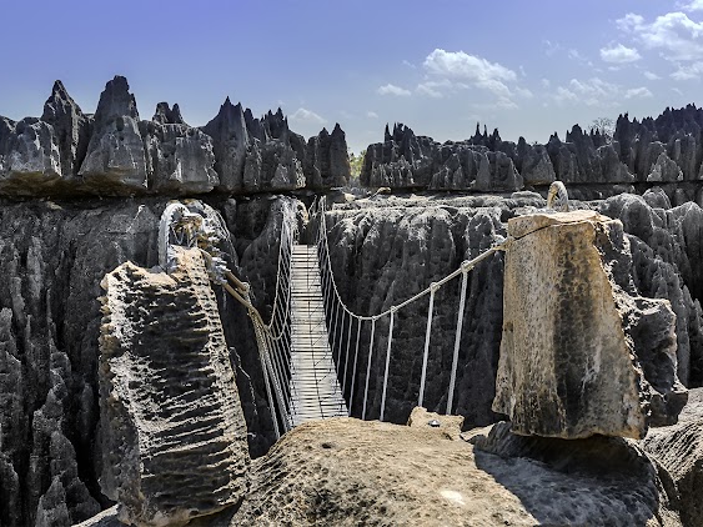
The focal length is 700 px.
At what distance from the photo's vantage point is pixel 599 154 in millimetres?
20611

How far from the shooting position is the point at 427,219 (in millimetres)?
10451

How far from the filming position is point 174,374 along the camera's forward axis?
8.98ft

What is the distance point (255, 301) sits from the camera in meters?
12.3

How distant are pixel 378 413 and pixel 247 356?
3.55 m

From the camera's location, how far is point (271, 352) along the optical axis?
753 cm

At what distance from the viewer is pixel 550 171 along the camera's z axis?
19322 mm

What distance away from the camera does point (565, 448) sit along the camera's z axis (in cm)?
296

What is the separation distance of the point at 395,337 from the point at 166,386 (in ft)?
23.4

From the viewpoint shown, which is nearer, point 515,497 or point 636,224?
point 515,497

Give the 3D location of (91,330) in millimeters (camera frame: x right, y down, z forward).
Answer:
(-4340, 1116, 11613)

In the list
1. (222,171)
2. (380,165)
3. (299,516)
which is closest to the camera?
(299,516)

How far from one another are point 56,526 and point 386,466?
29.6ft

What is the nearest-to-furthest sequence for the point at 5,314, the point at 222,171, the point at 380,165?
the point at 5,314 < the point at 222,171 < the point at 380,165

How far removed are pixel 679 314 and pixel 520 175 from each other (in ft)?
31.2

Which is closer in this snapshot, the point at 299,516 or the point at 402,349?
the point at 299,516

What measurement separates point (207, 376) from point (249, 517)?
566 mm

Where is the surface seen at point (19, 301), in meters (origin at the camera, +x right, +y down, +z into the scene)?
(-5.55, 0.64, 11.62)

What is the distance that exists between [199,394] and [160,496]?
42 cm

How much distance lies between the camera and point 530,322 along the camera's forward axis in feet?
10.00

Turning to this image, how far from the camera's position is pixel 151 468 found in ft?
8.20

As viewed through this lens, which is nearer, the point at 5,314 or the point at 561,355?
the point at 561,355

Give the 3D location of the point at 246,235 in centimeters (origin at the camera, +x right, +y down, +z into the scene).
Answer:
(-212, -57, 1406)
